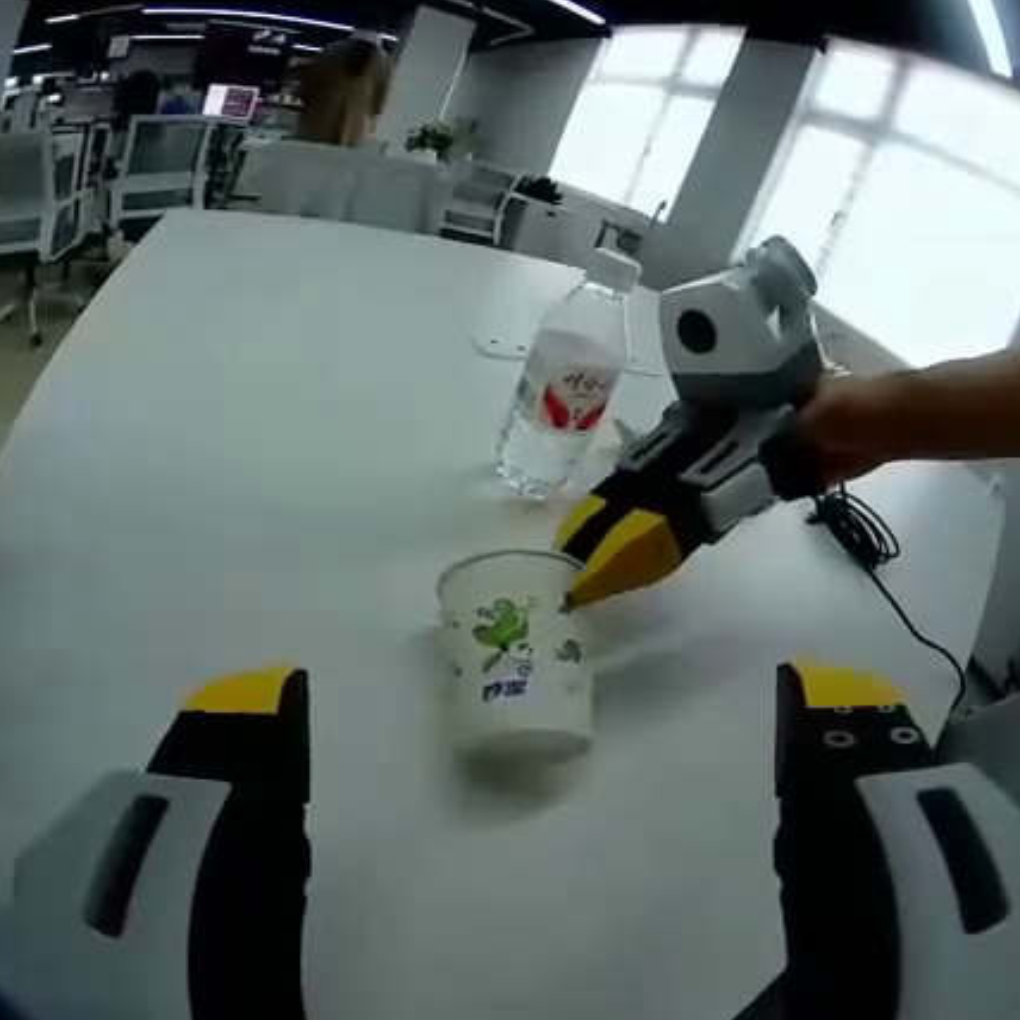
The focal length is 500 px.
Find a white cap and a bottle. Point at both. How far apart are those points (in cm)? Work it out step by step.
White cap: at (611, 268), depth ≈ 28.2 cm
Bottle: at (580, 356), depth ≈ 29.9 cm
Offset across the image ≈ 5.4 cm
Depth offset = 29.9 − 28.2 = 1.7 cm
Straight-line distance = √(offset across the image² + depth offset²) = √(5.4² + 1.7²) = 5.7 cm
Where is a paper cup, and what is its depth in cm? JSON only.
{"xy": [520, 685], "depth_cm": 17.2}
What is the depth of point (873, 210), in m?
2.080
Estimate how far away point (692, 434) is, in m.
0.257
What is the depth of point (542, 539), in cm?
32.4
